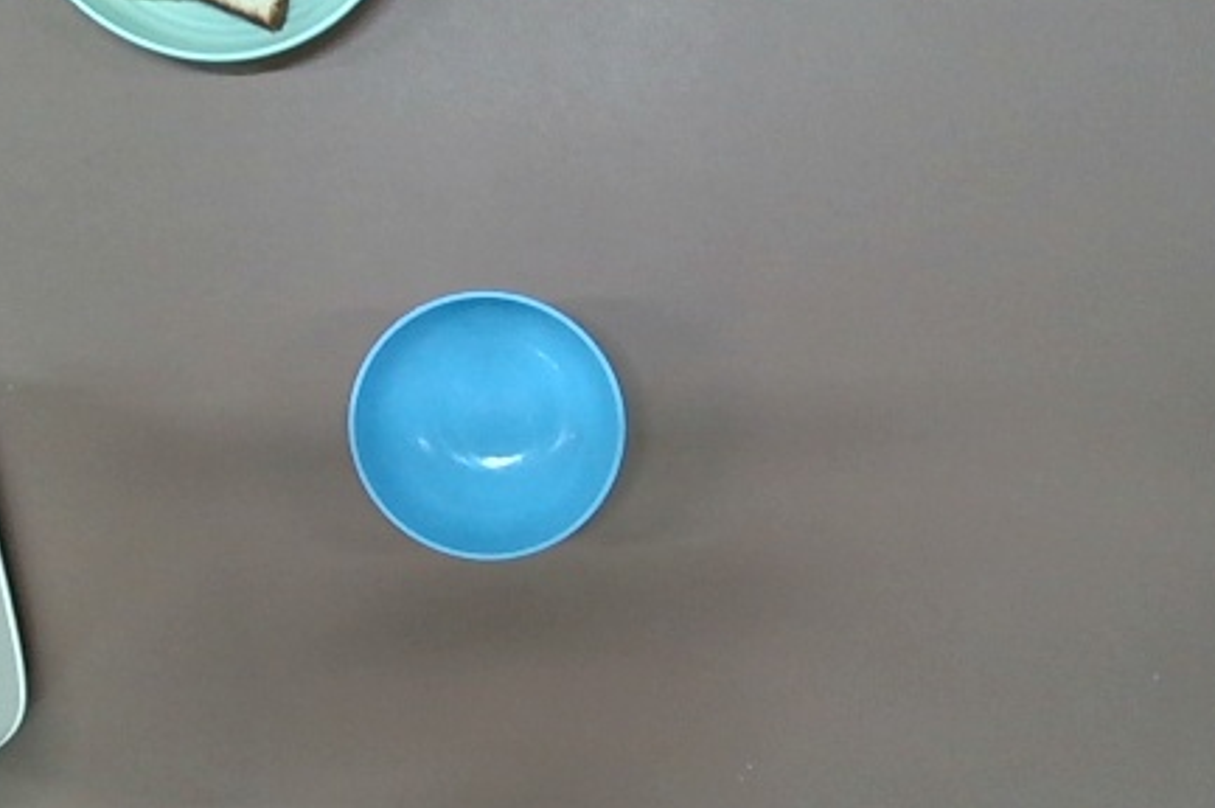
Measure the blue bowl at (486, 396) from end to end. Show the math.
Physical size: about 13.5 cm
Edges: (349, 426), (624, 426)
Apparent size = 624 - 349 = 275 px
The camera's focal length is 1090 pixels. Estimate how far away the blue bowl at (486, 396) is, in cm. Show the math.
Distance = focal length * physical size / apparent size = 1090 * 13.5 / 275 = 53.5 cm
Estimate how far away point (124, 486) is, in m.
0.59
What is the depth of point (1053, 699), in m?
0.61
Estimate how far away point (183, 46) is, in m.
0.52
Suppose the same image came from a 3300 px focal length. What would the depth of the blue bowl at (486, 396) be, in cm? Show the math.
Distance = focal length * physical size / apparent size = 3300 * 13.5 / 275 = 162.0 cm
